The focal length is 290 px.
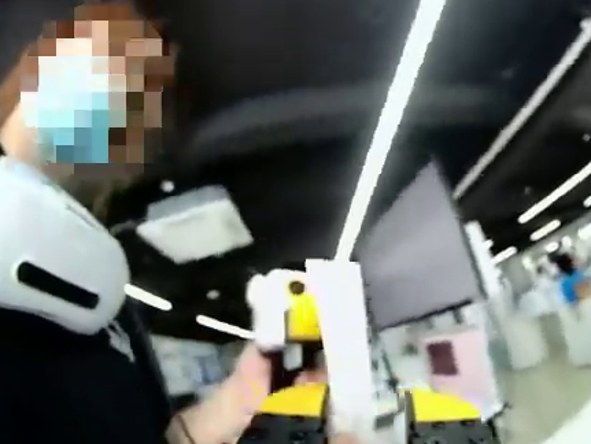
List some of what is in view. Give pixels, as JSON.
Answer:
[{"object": "white tube", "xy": [339, 329]}]

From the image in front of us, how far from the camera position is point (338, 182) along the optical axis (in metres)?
3.090

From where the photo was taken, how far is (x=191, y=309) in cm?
526.1

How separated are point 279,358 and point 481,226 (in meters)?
5.334

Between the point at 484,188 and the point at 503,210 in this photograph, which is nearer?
the point at 484,188

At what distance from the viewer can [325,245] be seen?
4.244 meters

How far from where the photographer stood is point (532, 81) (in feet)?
6.357

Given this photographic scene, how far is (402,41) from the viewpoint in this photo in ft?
5.777

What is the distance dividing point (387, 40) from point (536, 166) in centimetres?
301.2

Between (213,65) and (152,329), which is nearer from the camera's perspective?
(213,65)

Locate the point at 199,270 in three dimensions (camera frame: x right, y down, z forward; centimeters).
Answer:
(-145.7, 67.7, 415.2)

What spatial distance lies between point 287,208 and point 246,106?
4.775 ft

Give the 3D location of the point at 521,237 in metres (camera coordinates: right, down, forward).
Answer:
(4.340, 0.209, 4.411)

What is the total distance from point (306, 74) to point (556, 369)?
387.2cm

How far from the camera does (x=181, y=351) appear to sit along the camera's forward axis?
5339 millimetres

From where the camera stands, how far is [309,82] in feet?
6.632

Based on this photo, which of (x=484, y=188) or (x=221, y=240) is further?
(x=484, y=188)

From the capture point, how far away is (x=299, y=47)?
5.827ft
